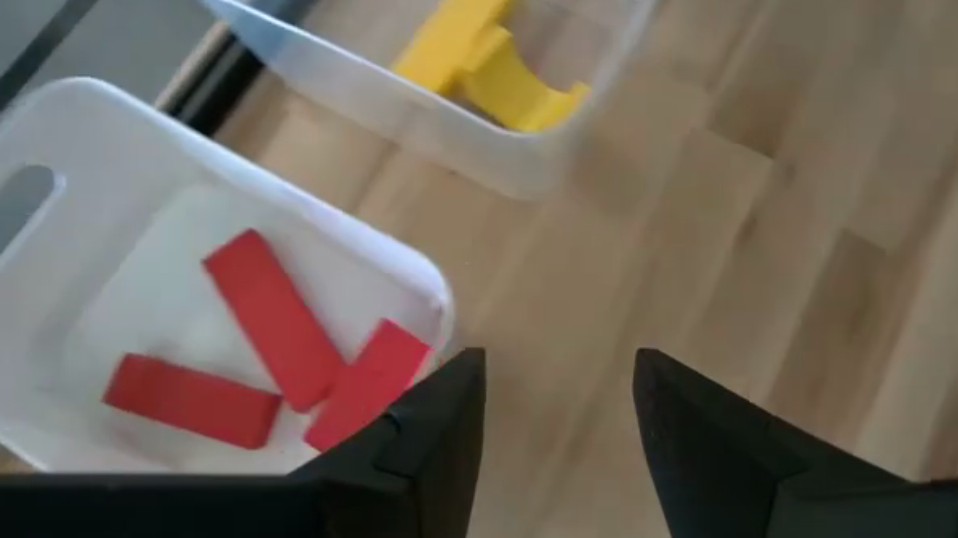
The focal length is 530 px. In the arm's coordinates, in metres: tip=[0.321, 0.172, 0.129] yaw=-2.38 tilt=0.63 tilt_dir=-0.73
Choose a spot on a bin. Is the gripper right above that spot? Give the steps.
Bin: pixel (109, 294)
Spot straight below the gripper: (561, 410)
Error right in the picture ≈ -0.228 m
Error up in the picture ≈ 0.056 m
Picture right, in the arm's axes = (cos(yaw), sin(yaw)) = (cos(-2.38), sin(-2.38)) = (-0.724, -0.690)
Picture up, in the arm's axes = (-sin(yaw), cos(yaw)) = (0.690, -0.724)
Move = error right × picture right + error up × picture up = -0.228 × (-0.724, -0.690) + 0.056 × (0.690, -0.724) = (0.204, 0.117) m
Goal = tip + move = (0.321, 0.172) + (0.204, 0.117) = (0.525, 0.289) m
Length of the move = √(0.204² + 0.117²) = 0.235 m
Lined up (within 0.02 m)? 0.235 ≥ 0.02, so no
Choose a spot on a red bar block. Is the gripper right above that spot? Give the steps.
Red bar block: pixel (184, 398)
Spot straight below the gripper: (561, 410)
Error right in the picture ≈ -0.171 m
Error up in the picture ≈ 0.004 m
Picture right, in the arm's axes = (cos(yaw), sin(yaw)) = (cos(-2.38), sin(-2.38)) = (-0.724, -0.690)
Picture up, in the arm's axes = (-sin(yaw), cos(yaw)) = (0.690, -0.724)
Move = error right × picture right + error up × picture up = -0.171 × (-0.724, -0.690) + 0.004 × (0.690, -0.724) = (0.127, 0.115) m
Goal = tip + move = (0.321, 0.172) + (0.127, 0.115) = (0.448, 0.287) m
Length of the move = √(0.127² + 0.115²) = 0.171 m
Lined up (within 0.02 m)? 0.171 ≥ 0.02, so no
